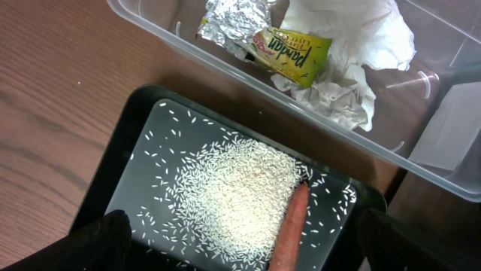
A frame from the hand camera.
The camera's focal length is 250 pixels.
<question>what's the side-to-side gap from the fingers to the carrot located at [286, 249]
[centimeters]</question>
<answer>4.6 right</answer>
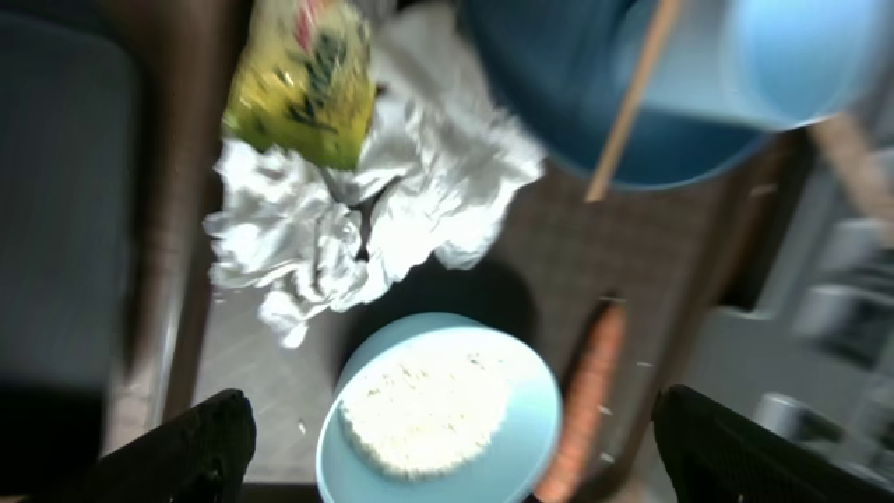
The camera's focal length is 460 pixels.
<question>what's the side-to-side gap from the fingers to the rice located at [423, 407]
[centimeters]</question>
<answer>1.5 left</answer>
